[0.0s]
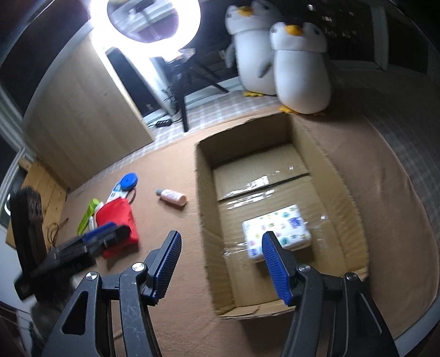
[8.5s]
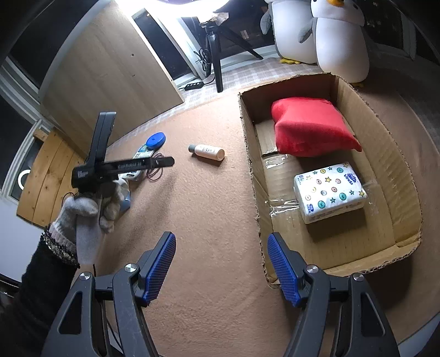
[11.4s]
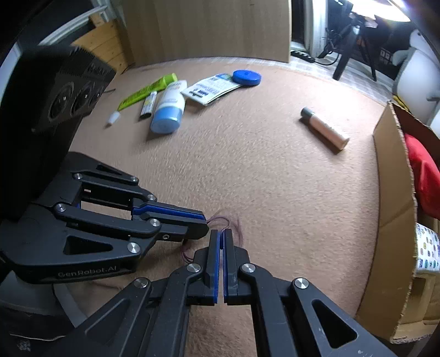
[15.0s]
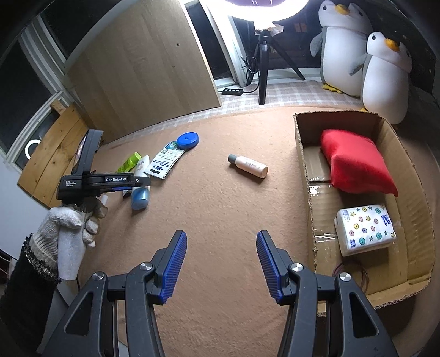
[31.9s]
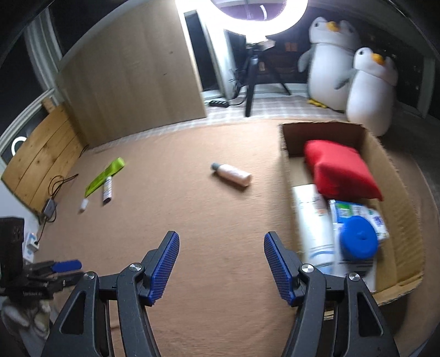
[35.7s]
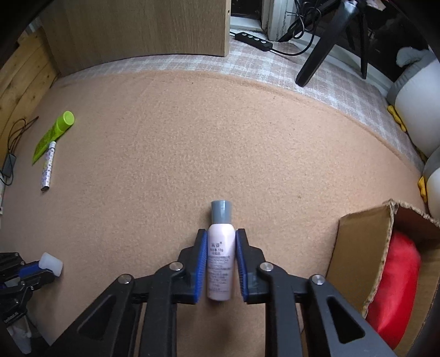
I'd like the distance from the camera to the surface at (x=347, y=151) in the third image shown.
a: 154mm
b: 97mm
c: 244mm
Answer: a
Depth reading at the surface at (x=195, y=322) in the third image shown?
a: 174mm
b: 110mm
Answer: b
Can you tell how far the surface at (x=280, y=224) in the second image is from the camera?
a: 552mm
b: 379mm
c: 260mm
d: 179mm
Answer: d
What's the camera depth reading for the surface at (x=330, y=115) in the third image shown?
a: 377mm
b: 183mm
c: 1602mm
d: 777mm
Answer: b
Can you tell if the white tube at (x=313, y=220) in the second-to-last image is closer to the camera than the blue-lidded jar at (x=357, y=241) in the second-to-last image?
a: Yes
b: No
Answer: b
